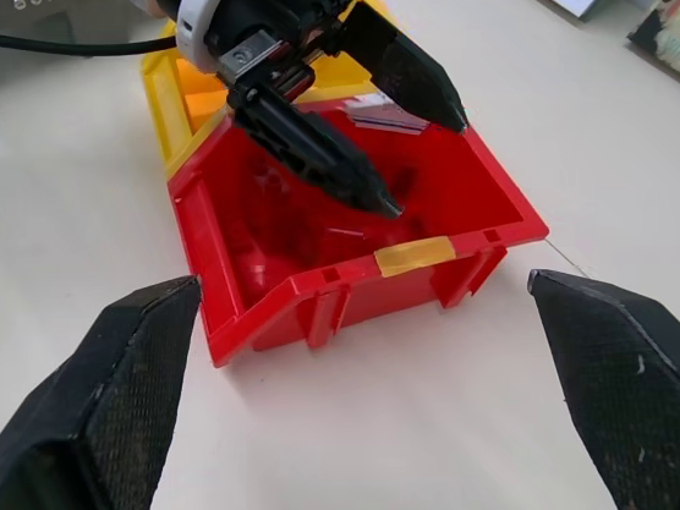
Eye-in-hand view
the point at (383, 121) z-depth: 285 mm
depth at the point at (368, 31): 224 mm
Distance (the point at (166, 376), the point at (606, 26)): 651 mm
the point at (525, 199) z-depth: 259 mm
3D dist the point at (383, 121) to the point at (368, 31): 67 mm
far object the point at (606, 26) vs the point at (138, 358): the point at (606, 26)
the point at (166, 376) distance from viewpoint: 81 mm
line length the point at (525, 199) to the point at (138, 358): 233 mm
